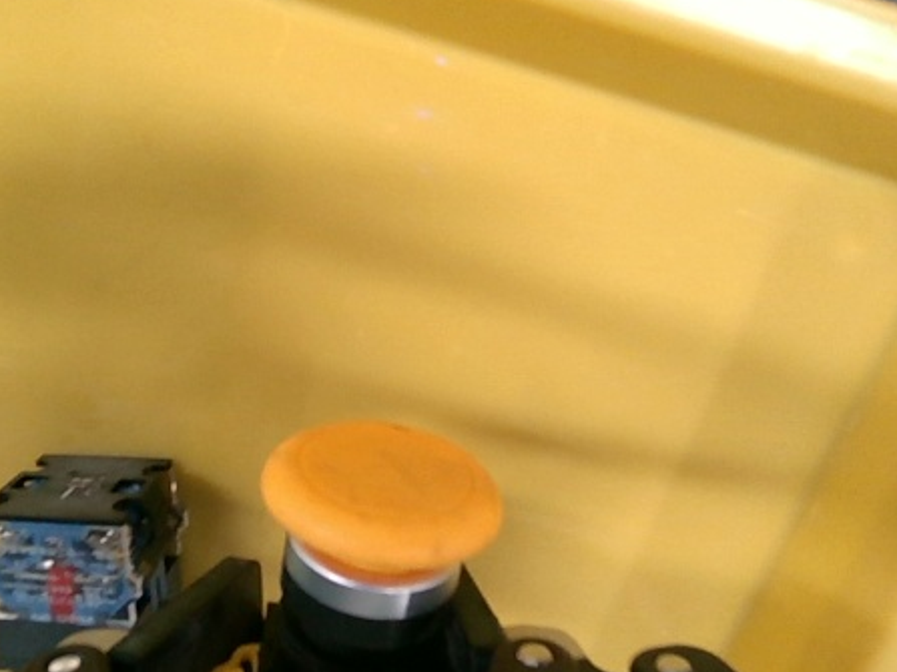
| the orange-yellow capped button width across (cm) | 3.8 |
